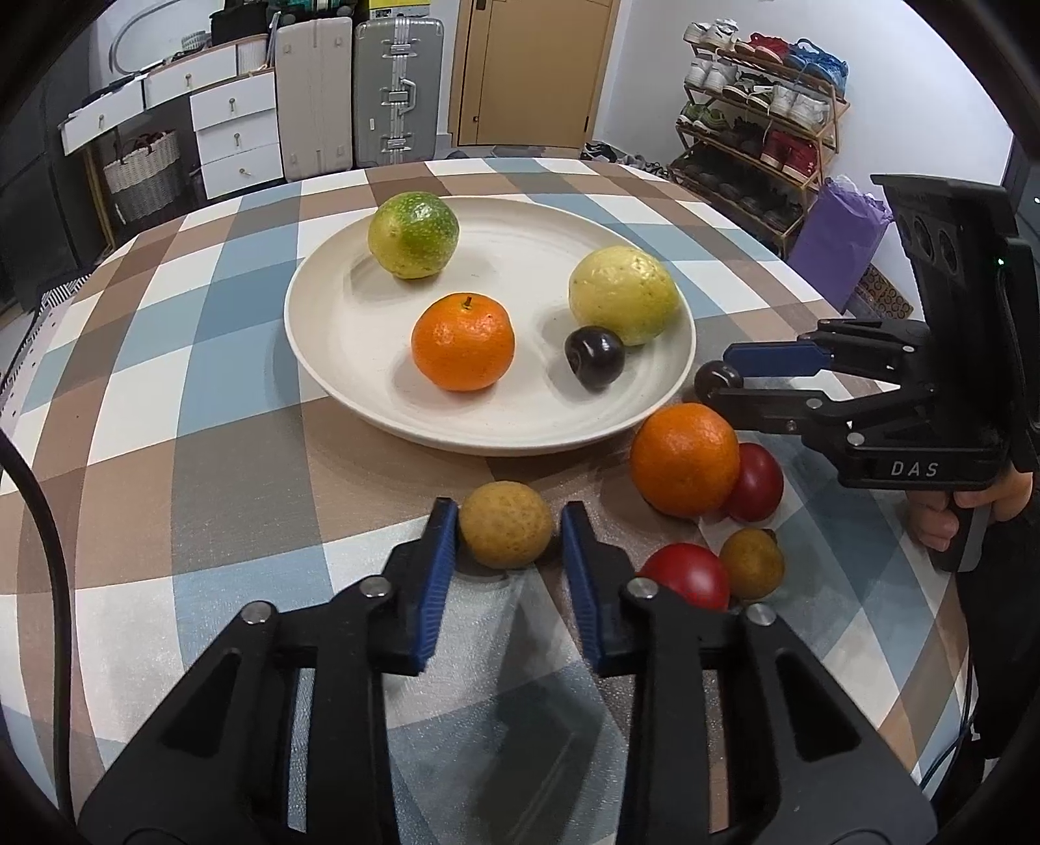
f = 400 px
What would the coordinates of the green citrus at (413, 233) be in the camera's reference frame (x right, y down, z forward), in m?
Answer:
-0.052, -0.095, 0.198
